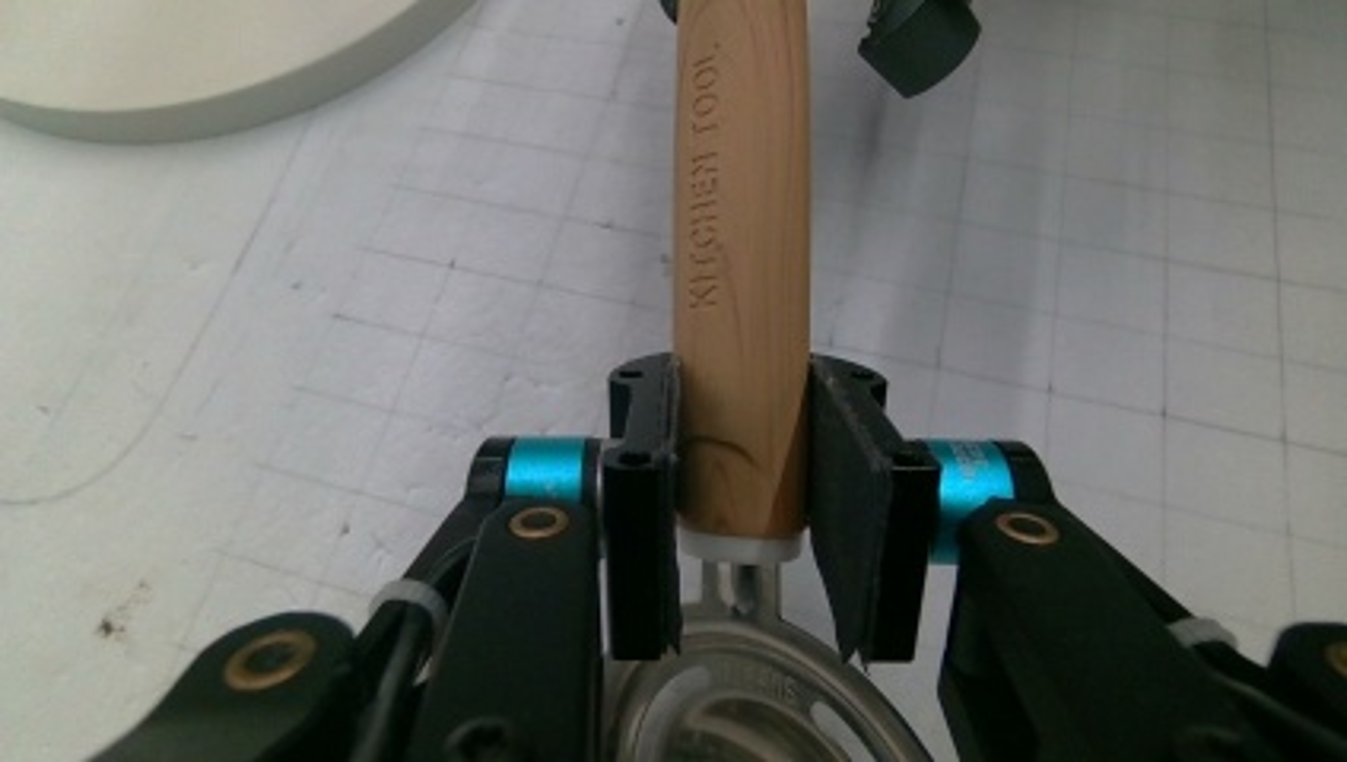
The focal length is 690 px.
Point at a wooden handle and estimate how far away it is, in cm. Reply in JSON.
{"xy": [741, 147], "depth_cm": 9.2}
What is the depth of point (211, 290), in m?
0.174
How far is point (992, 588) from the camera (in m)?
0.063
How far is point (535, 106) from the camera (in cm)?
18.9
